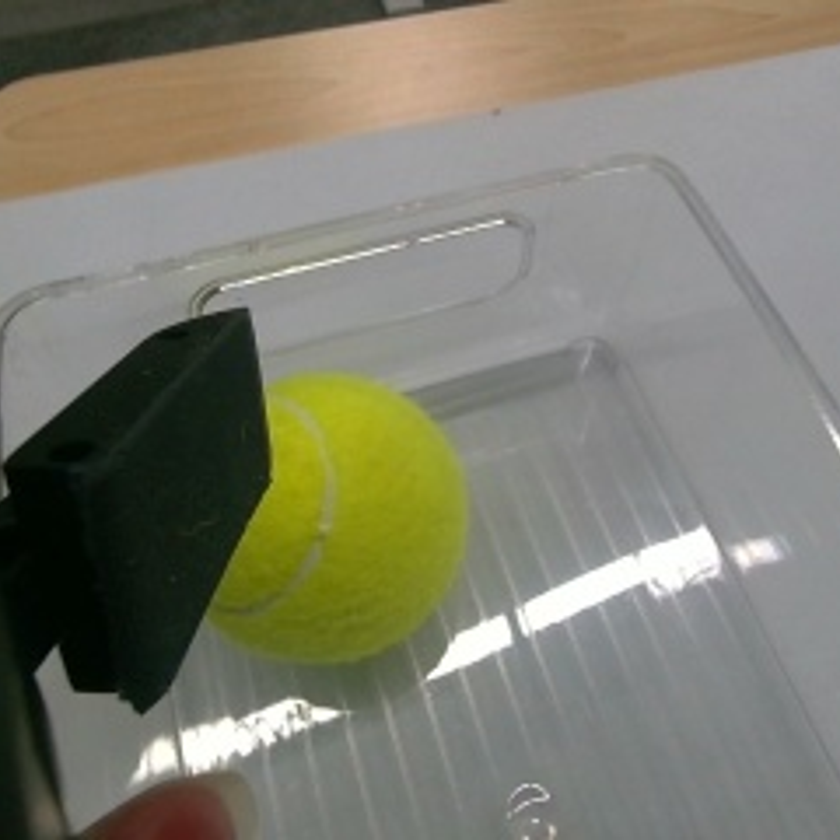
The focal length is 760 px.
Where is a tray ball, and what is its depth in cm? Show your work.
Position in the image: (351, 523)
Edge pixels: (315, 664), (387, 386)
Size in pixels = √((387 - 315)² + (664 - 386)²) = 287 px
Real size ≈ 6.2 cm
Depth = focal length · real size / size in pixels = 760 · 6.2 / 287 = 16.4 cm
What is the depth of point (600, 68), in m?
0.362
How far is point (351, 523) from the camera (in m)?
0.152
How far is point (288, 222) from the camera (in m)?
0.273
